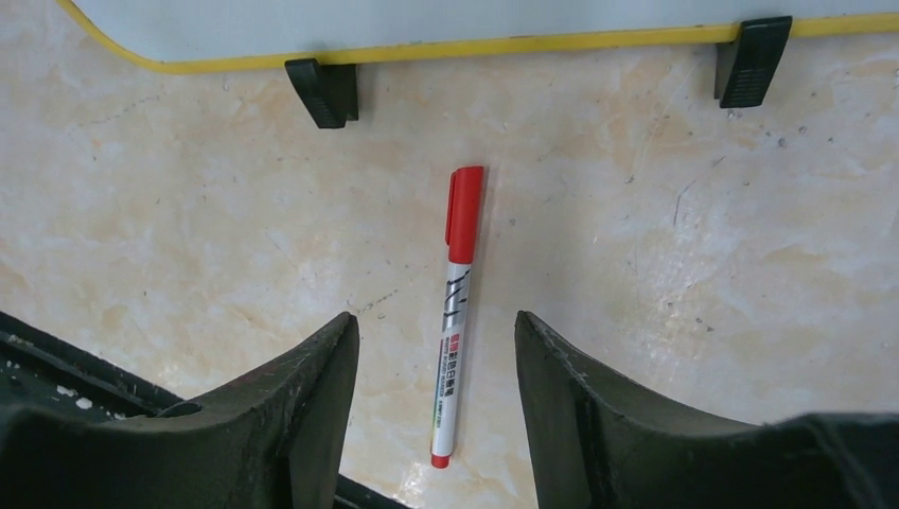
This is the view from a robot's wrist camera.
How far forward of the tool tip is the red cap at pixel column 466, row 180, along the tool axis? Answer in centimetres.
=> 6.9 centimetres
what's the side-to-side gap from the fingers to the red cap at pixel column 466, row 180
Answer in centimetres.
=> right by 1.1 centimetres
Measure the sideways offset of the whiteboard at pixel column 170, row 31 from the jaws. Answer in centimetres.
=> left by 10.9 centimetres
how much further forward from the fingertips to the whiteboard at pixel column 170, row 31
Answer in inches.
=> 4.2 inches
